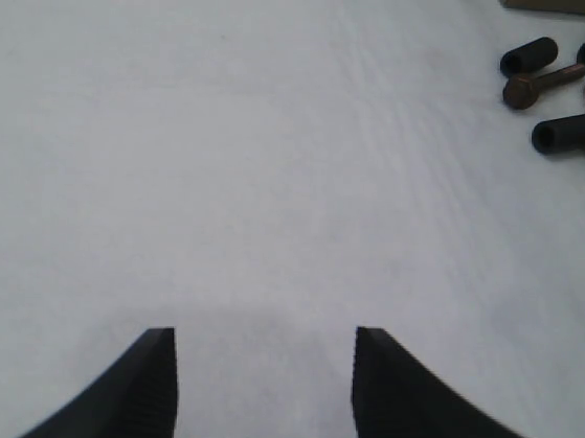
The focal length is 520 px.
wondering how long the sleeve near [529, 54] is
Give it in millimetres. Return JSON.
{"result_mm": 38}
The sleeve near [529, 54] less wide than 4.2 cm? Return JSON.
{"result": true}
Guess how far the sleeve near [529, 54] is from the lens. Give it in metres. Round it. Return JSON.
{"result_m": 0.32}
